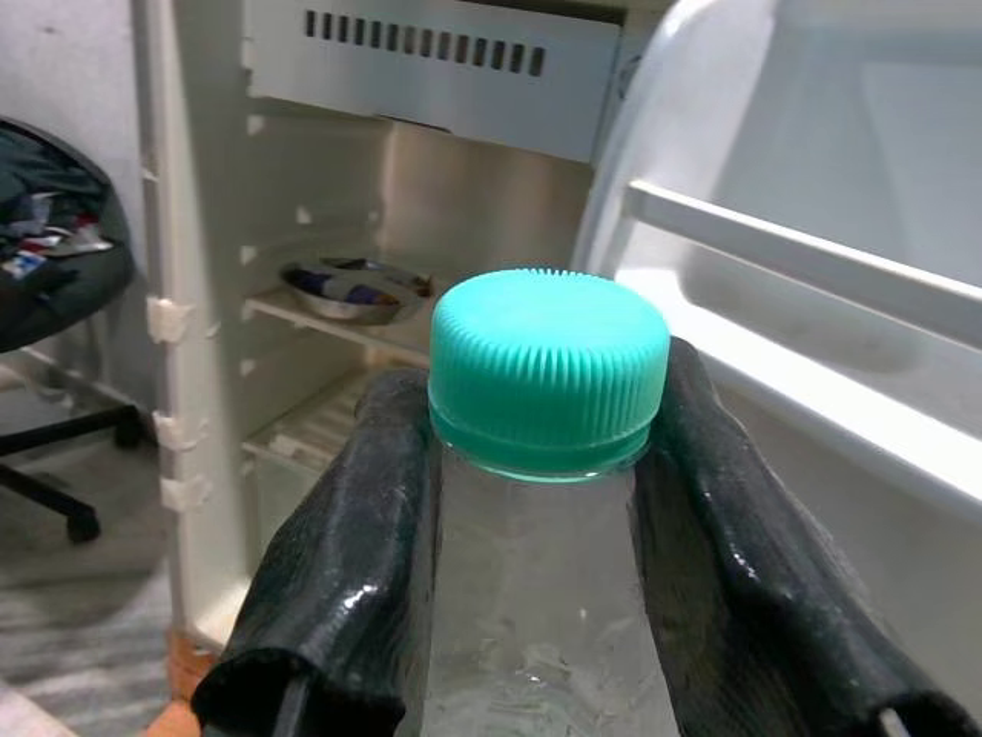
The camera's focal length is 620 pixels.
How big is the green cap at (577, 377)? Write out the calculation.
True size ≈ 2.8 cm
Edge pixels: (431, 366), (663, 384)
Size in the image = √((663 − 431)² + (384 − 366)²) = 233 px
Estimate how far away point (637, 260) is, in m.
0.27
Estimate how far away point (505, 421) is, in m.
0.07
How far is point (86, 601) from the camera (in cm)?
101.0
